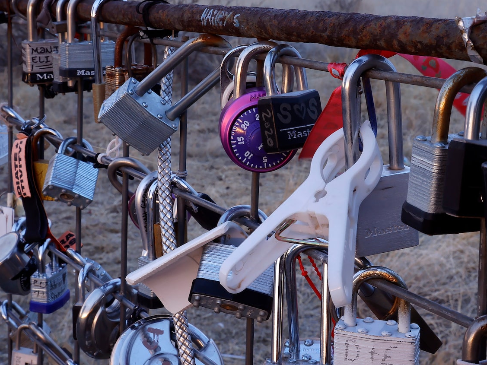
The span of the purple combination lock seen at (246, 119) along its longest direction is 2.8 inches.
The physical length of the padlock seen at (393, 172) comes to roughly 4.1 inches.
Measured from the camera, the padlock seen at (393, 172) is 22.3 inches away.
